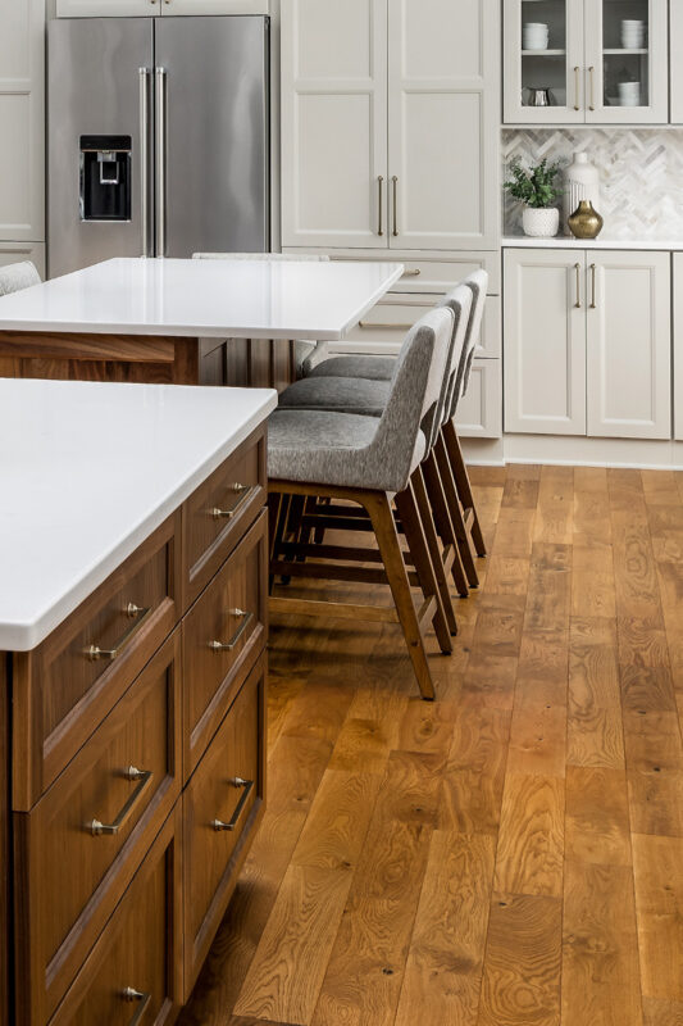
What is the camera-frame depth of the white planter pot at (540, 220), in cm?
557.0
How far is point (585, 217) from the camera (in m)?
5.477
